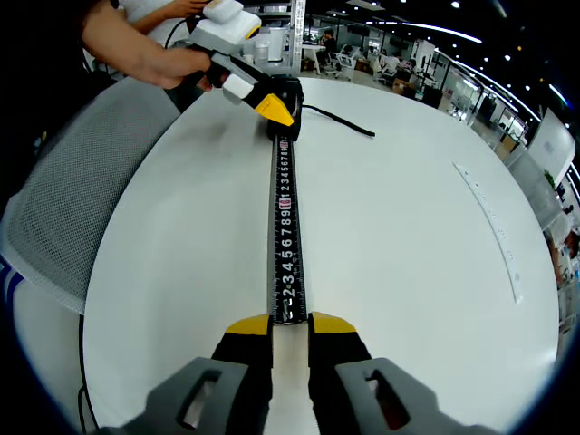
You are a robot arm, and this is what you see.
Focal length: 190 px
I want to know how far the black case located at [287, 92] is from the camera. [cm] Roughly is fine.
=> The black case located at [287, 92] sits about 20 centimetres away.
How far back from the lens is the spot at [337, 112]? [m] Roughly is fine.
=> About 0.33 metres from the camera.
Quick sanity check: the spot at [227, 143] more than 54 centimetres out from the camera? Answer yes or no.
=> No
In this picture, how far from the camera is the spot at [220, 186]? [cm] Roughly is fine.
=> I'd estimate 20 centimetres.
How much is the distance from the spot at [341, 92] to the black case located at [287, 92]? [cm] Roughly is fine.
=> It's about 31 centimetres.
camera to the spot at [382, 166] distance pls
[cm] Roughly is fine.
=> The depth is 24 centimetres.
